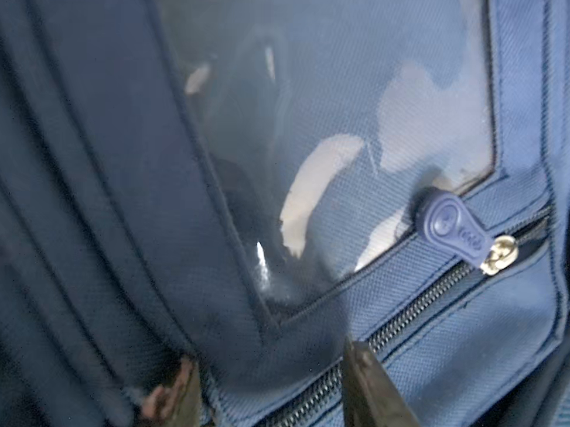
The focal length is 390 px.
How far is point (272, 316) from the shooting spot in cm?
10.3

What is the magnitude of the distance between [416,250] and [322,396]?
4.6 centimetres

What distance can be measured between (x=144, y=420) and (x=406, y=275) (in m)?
0.077

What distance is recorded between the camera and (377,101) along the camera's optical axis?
0.092 meters

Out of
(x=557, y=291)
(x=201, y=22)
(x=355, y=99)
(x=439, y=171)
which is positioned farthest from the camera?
(x=557, y=291)

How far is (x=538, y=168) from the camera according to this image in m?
0.131

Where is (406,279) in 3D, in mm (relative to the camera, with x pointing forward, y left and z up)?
(121, -36, -17)

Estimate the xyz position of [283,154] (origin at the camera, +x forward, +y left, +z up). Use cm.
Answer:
(8.9, 0.0, 1.3)

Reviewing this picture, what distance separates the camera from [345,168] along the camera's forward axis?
98 millimetres

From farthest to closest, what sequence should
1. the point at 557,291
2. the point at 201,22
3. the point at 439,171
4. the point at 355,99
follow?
the point at 557,291 > the point at 439,171 > the point at 355,99 > the point at 201,22

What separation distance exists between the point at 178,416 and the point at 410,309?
74 millimetres

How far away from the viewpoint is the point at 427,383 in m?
0.138

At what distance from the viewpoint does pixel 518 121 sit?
0.385 feet

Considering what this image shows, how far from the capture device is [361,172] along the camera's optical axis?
0.100 m

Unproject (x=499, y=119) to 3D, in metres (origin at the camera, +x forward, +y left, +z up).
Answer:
(0.114, -0.062, 0.026)

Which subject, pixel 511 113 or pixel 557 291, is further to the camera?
pixel 557 291

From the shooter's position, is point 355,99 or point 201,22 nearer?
point 201,22

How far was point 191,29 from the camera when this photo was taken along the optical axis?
0.217 feet

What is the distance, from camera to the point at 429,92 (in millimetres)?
98

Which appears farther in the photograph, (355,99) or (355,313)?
(355,313)

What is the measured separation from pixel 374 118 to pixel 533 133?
6.3cm

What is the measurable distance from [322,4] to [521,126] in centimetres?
7.9

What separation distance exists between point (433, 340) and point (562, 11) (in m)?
0.098
